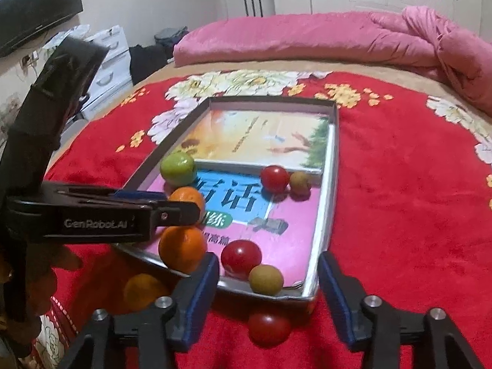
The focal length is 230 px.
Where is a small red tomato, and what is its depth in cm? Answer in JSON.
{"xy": [240, 256], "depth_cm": 16.6}
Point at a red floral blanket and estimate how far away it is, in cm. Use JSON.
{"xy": [436, 222], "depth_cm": 19.1}
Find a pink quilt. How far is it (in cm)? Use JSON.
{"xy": [365, 39], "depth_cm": 52.6}
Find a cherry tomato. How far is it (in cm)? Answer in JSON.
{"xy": [269, 328], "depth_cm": 14.2}
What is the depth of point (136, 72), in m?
1.243
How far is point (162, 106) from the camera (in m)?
0.426
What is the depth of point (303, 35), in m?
0.578
